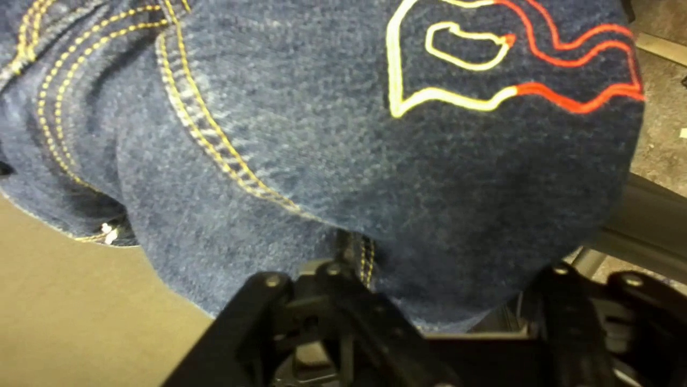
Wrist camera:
The spot @ 321,151 to the surface at 335,287, how far?
Answer: ~40 millimeters
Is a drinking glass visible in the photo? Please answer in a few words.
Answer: No, none is visible.
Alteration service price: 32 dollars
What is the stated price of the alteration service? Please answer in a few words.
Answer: 32 dollars
Find the depth of the surface at 375,127.
Answer: ~114 millimeters
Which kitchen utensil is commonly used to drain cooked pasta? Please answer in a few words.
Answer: A colander
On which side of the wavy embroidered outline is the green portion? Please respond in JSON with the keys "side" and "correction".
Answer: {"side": null, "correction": "The embroidered outline has no green portion; it is pale cream on the left and red on the right."}
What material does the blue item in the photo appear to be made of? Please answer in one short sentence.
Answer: The blue item appears to be made of denim.
how far is the surface at 243,33 from the surface at 248,216 in real life
Answer: ~58 millimeters
Please report the distance between the lens and the surface at 287,123.
Answer: ~118 millimeters
